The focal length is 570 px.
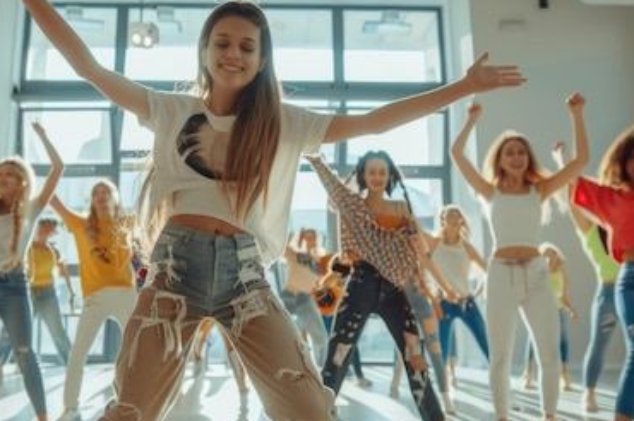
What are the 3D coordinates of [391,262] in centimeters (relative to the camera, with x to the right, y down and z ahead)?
(30, 22, 242)

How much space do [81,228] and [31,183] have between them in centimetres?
48

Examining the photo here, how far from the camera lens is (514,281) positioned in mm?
2763

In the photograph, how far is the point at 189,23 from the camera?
27.9 ft

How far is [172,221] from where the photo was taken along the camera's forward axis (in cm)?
141

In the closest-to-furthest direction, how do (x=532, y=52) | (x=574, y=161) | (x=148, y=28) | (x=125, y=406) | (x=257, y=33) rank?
(x=125, y=406) → (x=257, y=33) → (x=574, y=161) → (x=148, y=28) → (x=532, y=52)

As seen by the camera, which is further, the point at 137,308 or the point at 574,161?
the point at 574,161

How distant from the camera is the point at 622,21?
8244mm

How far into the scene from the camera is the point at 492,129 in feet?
24.8

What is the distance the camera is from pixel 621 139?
2.84m

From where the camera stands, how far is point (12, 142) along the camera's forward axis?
7681mm

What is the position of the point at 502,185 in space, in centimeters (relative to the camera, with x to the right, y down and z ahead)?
(90, -12, 300)

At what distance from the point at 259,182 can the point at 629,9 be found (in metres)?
8.41

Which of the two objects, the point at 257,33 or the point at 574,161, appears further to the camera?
the point at 574,161

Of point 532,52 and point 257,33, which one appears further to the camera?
point 532,52

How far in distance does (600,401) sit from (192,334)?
12.8 ft

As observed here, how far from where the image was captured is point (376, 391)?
4738mm

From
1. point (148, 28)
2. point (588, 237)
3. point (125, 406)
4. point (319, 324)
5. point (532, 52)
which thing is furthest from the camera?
point (532, 52)

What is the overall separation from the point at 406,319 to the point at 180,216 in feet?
4.05

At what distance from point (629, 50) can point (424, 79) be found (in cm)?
255

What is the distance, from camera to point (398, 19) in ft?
28.9

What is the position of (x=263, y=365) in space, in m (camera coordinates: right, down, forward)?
(-0.13, 0.37, 1.34)

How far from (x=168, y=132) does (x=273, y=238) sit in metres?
0.39
